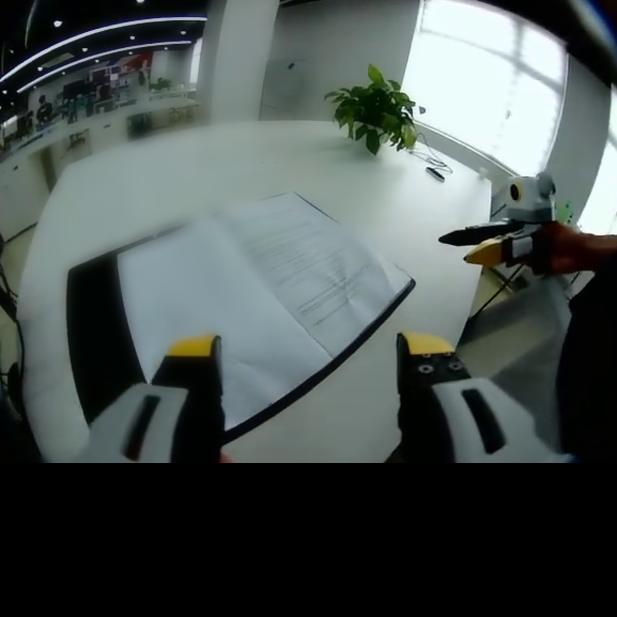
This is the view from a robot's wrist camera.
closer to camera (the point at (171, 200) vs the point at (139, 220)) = point at (139, 220)
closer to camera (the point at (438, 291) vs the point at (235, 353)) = point at (235, 353)
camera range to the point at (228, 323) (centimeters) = 23
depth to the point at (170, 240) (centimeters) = 31
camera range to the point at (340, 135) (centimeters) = 111
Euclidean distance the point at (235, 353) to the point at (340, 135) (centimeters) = 114
